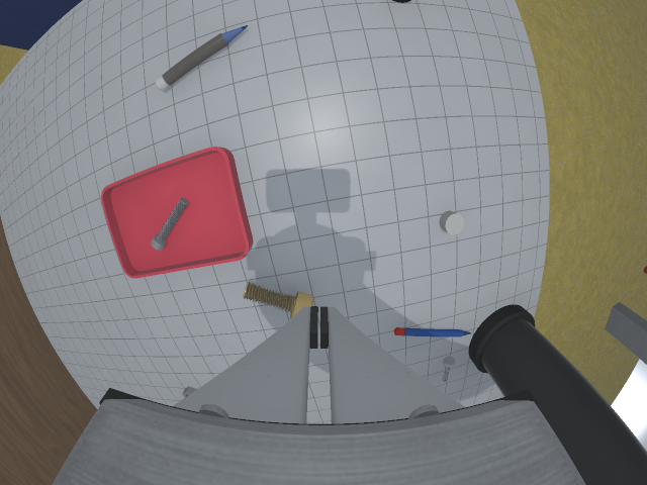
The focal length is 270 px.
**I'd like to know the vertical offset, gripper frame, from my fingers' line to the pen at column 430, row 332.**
Down 11.1 centimeters.

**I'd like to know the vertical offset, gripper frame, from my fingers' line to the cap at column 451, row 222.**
Up 0.3 centimeters.

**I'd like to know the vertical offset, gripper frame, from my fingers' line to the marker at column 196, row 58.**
Up 13.8 centimeters.

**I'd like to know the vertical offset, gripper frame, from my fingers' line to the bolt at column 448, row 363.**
Down 15.5 centimeters.

